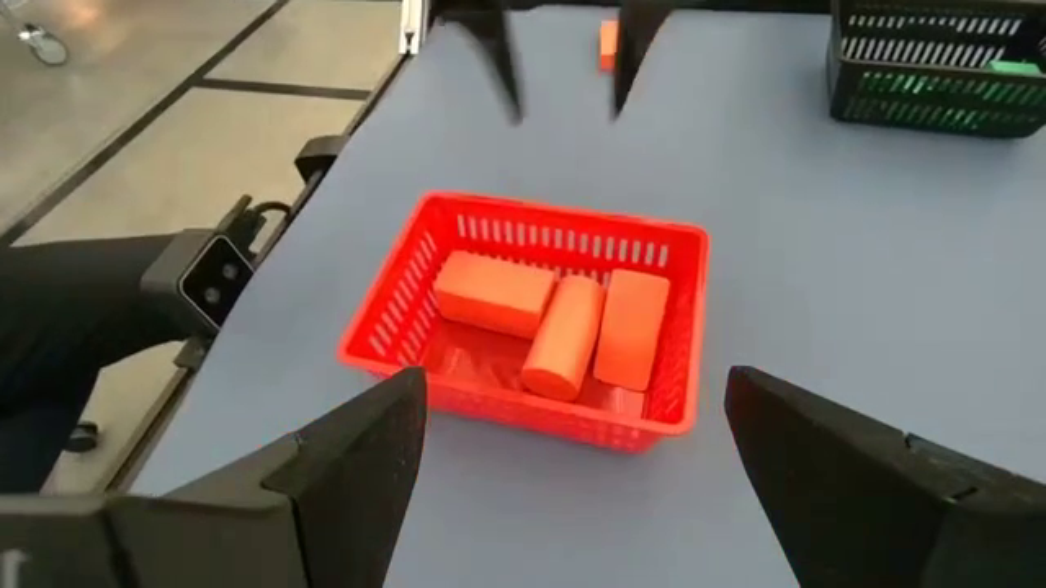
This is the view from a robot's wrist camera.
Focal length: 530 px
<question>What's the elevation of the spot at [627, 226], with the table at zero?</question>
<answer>5.2 cm</answer>
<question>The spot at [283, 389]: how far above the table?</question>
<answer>0.0 cm</answer>
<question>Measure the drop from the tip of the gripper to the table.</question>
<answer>14.3 cm</answer>
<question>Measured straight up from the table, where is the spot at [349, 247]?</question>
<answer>0.0 cm</answer>
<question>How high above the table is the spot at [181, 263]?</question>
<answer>4.8 cm</answer>
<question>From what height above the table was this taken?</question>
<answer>24.2 cm</answer>
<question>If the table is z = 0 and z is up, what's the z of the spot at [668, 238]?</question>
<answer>4.9 cm</answer>
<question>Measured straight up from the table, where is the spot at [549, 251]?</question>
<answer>3.0 cm</answer>
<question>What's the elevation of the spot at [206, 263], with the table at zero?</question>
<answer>4.2 cm</answer>
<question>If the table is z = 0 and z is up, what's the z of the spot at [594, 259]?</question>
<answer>2.9 cm</answer>
